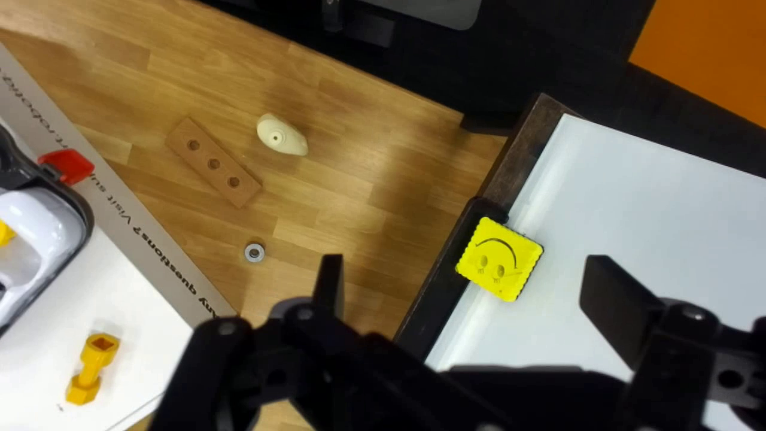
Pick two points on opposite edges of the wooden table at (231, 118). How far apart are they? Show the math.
Actual span ≈ 27.1 cm
Endpoints: (178, 242), (268, 33)
Span in pixels = √((268 − 178)² + (242 − 33)²) = 228 px
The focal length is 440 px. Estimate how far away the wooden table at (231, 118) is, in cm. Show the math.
Depth = focal length × actual span ÷ span in pixels = 440 × 27.1 ÷ 228 = 52.3 cm
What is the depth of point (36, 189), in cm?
36.9
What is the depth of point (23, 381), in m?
0.450
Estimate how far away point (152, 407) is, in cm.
48.1
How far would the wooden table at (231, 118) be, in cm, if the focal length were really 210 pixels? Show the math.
Depth = focal length × actual span ÷ span in pixels = 210 × 27.1 ÷ 228 = 25.0 cm
